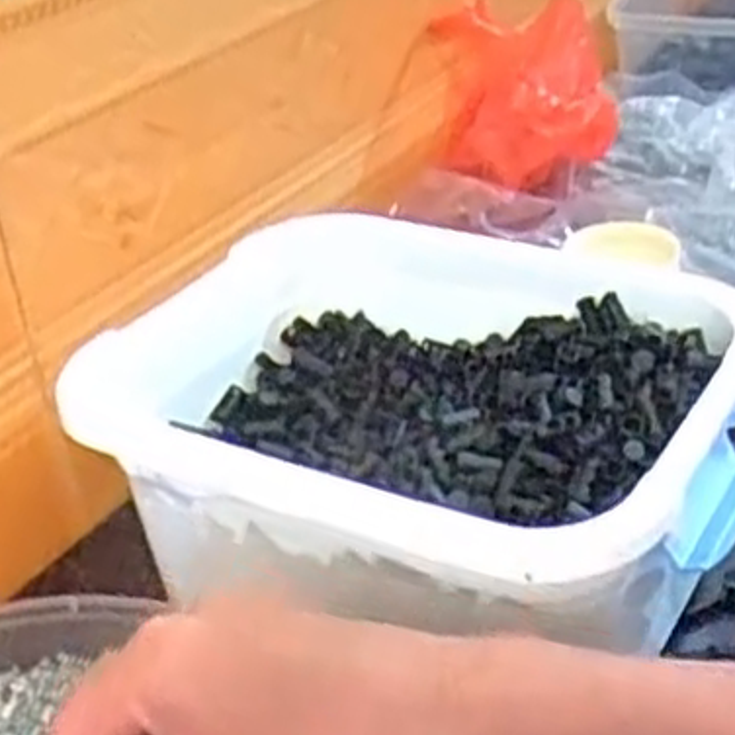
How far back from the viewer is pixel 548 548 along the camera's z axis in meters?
0.395

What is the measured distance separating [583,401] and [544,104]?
12.90 inches

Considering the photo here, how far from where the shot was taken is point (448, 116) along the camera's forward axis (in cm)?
83.2

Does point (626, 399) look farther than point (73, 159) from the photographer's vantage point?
No

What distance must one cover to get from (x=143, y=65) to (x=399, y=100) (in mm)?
247

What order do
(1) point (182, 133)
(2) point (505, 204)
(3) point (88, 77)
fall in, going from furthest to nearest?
(2) point (505, 204), (1) point (182, 133), (3) point (88, 77)

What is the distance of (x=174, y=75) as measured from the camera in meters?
0.616

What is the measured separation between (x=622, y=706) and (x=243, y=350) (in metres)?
0.294

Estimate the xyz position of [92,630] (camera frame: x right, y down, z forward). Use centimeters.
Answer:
(-11.0, 10.6, 52.9)

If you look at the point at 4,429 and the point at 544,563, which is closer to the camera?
the point at 544,563

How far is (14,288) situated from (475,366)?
203 millimetres

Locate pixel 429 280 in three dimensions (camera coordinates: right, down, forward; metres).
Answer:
(0.030, -0.042, 0.592)

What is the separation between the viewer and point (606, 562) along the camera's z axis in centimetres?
39.6

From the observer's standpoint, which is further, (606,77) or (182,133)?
(606,77)

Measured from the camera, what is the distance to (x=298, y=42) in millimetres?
701

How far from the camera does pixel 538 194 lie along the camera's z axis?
32.55 inches

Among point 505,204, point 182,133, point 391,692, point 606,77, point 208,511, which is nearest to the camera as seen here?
point 391,692

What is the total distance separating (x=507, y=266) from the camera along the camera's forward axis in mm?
571

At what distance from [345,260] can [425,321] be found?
49 mm

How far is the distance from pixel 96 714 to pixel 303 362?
0.243m

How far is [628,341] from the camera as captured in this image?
0.526 metres

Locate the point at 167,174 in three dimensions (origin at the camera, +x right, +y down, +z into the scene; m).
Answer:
(-0.099, -0.096, 0.625)

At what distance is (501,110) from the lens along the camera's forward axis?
2.565 ft
